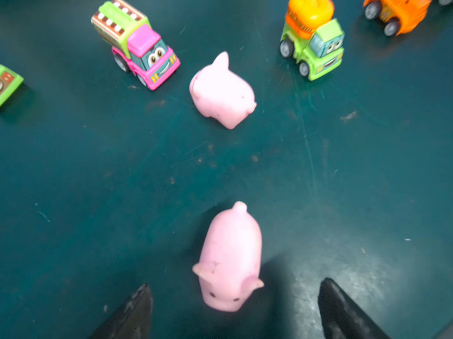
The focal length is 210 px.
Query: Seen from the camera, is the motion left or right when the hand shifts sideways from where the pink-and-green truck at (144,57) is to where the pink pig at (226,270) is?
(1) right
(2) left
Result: (1) right
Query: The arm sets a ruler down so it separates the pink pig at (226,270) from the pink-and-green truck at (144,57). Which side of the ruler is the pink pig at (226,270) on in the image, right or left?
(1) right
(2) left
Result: (1) right
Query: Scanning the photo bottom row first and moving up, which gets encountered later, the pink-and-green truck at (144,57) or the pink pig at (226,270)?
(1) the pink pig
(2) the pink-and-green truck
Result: (2) the pink-and-green truck
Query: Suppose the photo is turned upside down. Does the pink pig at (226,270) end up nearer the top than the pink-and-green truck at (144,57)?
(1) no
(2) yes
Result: (2) yes
